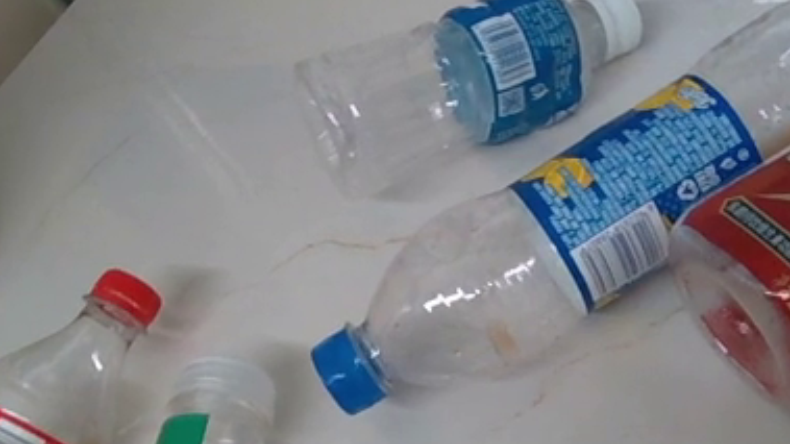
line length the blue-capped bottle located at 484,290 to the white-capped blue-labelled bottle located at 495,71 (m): 0.115
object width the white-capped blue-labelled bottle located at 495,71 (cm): 6.1
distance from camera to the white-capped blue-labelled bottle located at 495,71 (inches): 13.6
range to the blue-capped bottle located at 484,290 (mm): 282
